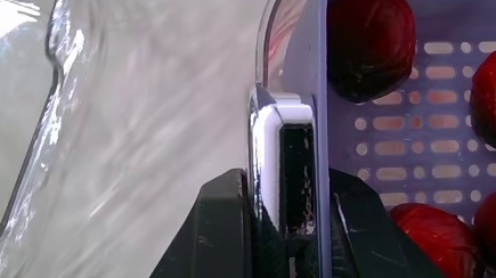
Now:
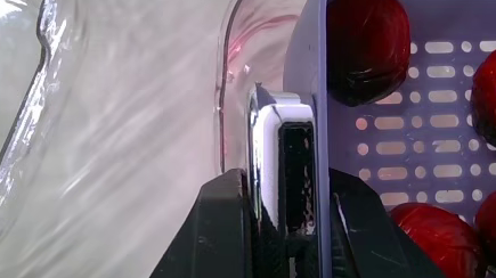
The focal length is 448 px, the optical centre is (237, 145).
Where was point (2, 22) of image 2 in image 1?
[14, 34]
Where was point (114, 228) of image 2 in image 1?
[144, 253]
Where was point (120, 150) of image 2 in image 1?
[146, 169]
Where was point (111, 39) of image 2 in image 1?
[131, 47]
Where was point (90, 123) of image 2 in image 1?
[113, 140]
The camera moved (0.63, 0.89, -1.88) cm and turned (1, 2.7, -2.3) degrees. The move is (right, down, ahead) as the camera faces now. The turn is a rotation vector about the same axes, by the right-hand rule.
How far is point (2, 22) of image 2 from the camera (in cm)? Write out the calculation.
Match in image 1: (14, 34)
Lens distortion: small
Without the rotation = (14, 34) rotated by (-1, -2.7, 2.3) degrees = (-7, 30)
Disparity in x = -7 - 2 = -9 px, too small to triangulate
Depth by eye ≈ 19.7 cm
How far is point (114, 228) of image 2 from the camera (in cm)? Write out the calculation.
Match in image 1: (144, 253)
Lens distortion: small
Without the rotation = (144, 253) rotated by (-1, -2.7, 2.3) degrees = (117, 258)
Disparity in y = 258 - 228 = 30 px
Pixels from centre = 258 - 145 = 113 px
Depth = (focal length × move down - pixels from centre × move ahead) / disparity = (448 × 0.89 - 113 × (-1.88)) / 30 = (398.72 - (-212.44)) / 30 = 611.16 / 30 = 20.4 cm
